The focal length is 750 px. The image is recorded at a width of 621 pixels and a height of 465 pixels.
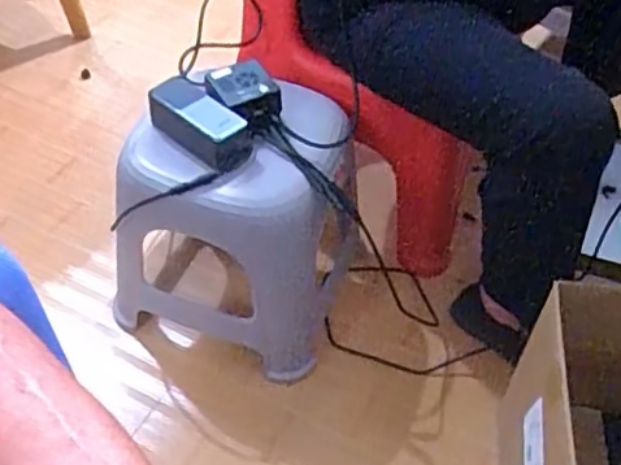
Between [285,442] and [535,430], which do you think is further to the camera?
[285,442]

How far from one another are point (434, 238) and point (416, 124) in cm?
25.2

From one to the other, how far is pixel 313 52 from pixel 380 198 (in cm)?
26.7

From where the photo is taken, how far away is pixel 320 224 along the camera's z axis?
929 millimetres

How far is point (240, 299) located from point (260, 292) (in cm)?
30.4

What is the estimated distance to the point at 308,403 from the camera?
106.6 centimetres

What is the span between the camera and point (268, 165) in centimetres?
95.8

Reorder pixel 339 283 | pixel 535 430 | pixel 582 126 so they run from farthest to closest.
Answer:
pixel 339 283 → pixel 582 126 → pixel 535 430

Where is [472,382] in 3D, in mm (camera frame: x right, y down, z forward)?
(234, 217, 1074)

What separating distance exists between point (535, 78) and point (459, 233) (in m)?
0.38

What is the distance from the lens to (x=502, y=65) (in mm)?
1048

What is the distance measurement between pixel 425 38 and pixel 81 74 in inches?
34.36

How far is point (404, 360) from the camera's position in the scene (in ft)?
3.62

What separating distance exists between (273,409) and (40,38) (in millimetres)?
1247

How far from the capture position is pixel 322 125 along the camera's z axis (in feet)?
3.46

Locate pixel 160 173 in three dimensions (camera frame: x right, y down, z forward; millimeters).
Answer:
(-192, -76, 957)

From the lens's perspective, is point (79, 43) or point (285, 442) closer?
point (285, 442)

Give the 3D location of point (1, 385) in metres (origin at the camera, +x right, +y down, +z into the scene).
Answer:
(-0.110, 0.054, 0.267)

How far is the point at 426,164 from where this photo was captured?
1139 millimetres

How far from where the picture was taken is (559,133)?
102.8cm

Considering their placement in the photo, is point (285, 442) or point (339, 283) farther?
point (339, 283)

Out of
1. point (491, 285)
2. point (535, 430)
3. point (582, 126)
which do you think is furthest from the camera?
point (491, 285)

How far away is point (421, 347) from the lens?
1107 mm
